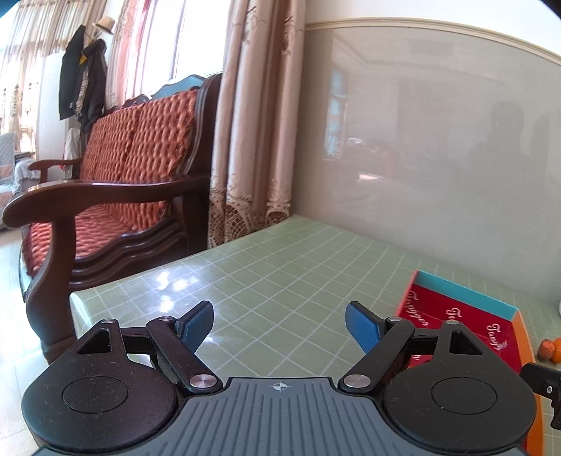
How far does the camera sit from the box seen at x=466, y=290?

27.1 centimetres

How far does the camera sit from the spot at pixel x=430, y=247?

51.7 centimetres

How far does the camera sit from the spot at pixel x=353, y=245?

51.4 centimetres

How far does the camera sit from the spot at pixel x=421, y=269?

43.7 centimetres

